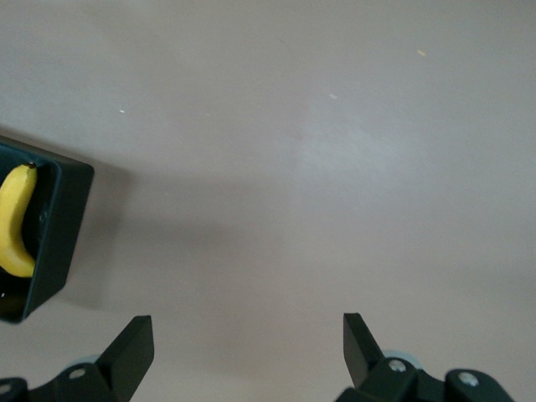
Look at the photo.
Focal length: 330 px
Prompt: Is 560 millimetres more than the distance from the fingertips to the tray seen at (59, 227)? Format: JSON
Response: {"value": true}

